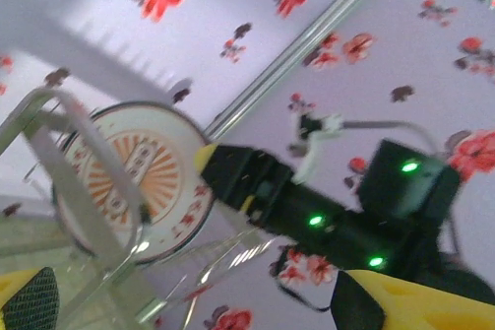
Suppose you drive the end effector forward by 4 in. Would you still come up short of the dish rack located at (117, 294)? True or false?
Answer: True
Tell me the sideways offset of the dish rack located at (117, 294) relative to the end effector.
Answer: Left: 2.7 in
